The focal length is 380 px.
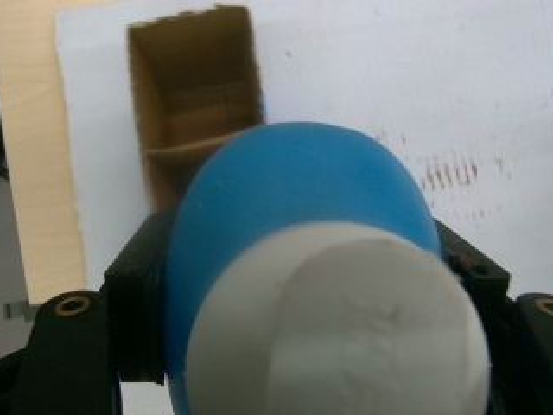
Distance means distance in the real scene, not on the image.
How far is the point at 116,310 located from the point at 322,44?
0.457 metres

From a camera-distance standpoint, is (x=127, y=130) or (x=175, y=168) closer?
(x=175, y=168)

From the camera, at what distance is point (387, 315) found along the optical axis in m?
0.052

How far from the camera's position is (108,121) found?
1.457 ft

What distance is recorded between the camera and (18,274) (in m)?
1.061

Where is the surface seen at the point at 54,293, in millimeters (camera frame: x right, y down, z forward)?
(-277, 107, 448)

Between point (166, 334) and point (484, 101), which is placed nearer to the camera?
point (166, 334)

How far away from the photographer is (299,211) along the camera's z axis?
0.066 metres

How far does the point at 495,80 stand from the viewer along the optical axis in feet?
1.574

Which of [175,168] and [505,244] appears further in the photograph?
[505,244]

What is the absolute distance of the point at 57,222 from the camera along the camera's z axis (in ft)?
1.470

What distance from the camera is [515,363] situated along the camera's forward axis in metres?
0.068

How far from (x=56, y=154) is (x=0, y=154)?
2.676ft

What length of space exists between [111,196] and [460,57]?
46.1cm

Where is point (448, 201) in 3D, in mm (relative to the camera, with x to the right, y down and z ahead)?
(209, -7, 474)

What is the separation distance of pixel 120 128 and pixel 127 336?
1.391 feet

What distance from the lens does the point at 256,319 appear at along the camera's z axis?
5.2 cm
